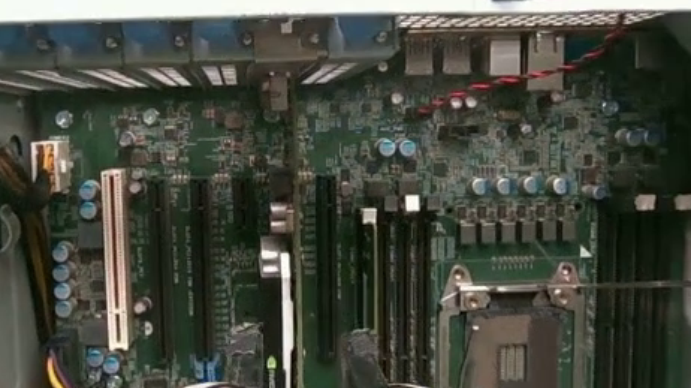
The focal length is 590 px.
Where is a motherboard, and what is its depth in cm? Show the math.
Pixel: (430, 204)
Endpoints: (59, 322), (598, 235)
Size in pixels = sqrt((598 - 59)**2 + (322 - 235)**2) = 546 px
Physical size ~ 27.7 cm
Distance from the camera = focal length * physical size / size in pixels = 590 * 27.7 / 546 = 29.9 cm
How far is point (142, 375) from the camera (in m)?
0.296
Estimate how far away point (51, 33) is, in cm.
16.5
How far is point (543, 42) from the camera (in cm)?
26.3
